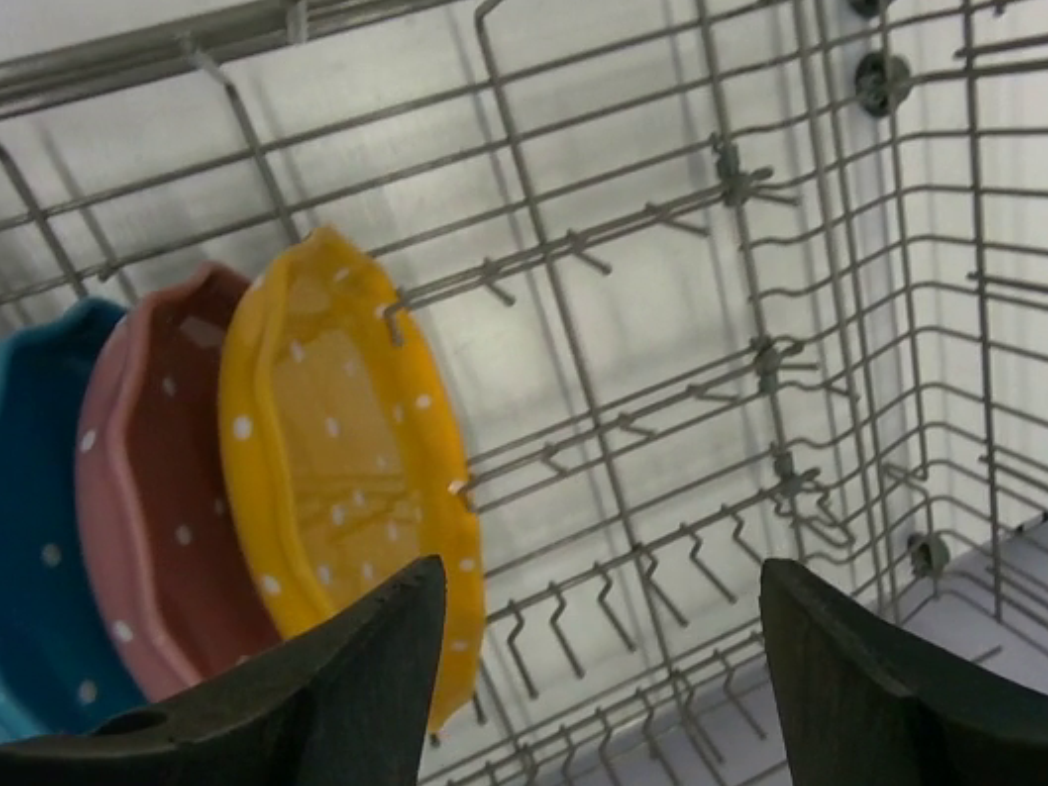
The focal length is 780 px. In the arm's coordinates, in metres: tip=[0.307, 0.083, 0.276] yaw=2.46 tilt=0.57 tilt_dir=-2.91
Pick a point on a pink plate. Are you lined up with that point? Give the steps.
Pink plate: pixel (181, 608)
Going straight down, the gripper lands at: (408, 313)
Error right in the picture ≈ -0.093 m
Error up in the picture ≈ -0.052 m
Picture right, in the arm's axes = (cos(yaw), sin(yaw)) = (cos(2.46), sin(2.46)) = (-0.777, 0.630)
Picture up, in the arm's axes = (-sin(yaw), cos(yaw)) = (-0.630, -0.777)
Move = error right × picture right + error up × picture up = -0.093 × (-0.777, 0.630) + (-0.052) × (-0.630, -0.777) = (0.105, -0.018) m
Target = tip + move = (0.307, 0.083) + (0.105, -0.018) = (0.412, 0.065) m
Length of the move = √(0.105² + (-0.018)²) = 0.107 m
Lined up (within 0.02 m)? 0.107 ≥ 0.02, so no
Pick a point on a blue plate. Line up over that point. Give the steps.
Blue plate: pixel (44, 668)
Going straight down, the gripper lands at: (408, 313)
Error right in the picture ≈ -0.131 m
Error up in the picture ≈ -0.064 m
Picture right, in the arm's axes = (cos(yaw), sin(yaw)) = (cos(2.46), sin(2.46)) = (-0.777, 0.630)
Picture up, in the arm's axes = (-sin(yaw), cos(yaw)) = (-0.630, -0.777)
Move = error right × picture right + error up × picture up = -0.131 × (-0.777, 0.630) + (-0.064) × (-0.630, -0.777) = (0.142, -0.033) m
Target = tip + move = (0.307, 0.083) + (0.142, -0.033) = (0.449, 0.050) m
Length of the move = √(0.142² + (-0.033)²) = 0.146 m
Lined up before moving (within 0.02 m)? 0.146 ≥ 0.02, so no
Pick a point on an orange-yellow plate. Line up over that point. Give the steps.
Orange-yellow plate: pixel (339, 440)
Going straight down, the gripper lands at: (408, 313)
Error right in the picture ≈ -0.039 m
Error up in the picture ≈ -0.031 m
Picture right, in the arm's axes = (cos(yaw), sin(yaw)) = (cos(2.46), sin(2.46)) = (-0.777, 0.630)
Picture up, in the arm's axes = (-sin(yaw), cos(yaw)) = (-0.630, -0.777)
Move = error right × picture right + error up × picture up = -0.039 × (-0.777, 0.630) + (-0.031) × (-0.630, -0.777) = (0.050, 0.000) m
Target = tip + move = (0.307, 0.083) + (0.050, 0.000) = (0.357, 0.083) m
Length of the move = √(0.050² + 0.000²) = 0.050 m
Lined up before moving (within 0.02 m)? 0.050 ≥ 0.02, so no
